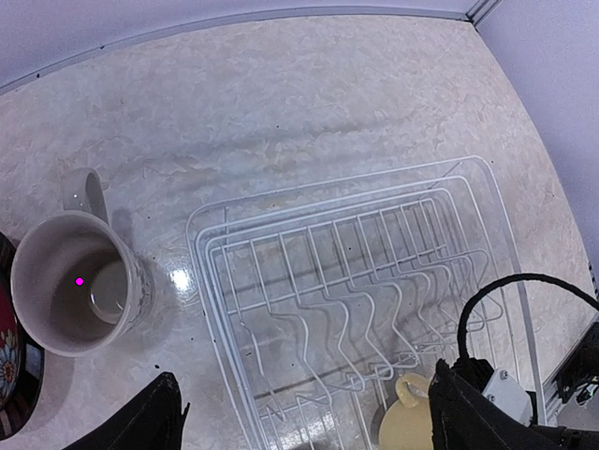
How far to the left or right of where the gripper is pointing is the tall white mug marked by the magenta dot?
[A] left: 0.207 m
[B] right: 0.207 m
[A]
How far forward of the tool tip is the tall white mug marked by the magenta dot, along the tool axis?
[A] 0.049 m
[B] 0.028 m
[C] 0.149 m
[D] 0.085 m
[C]
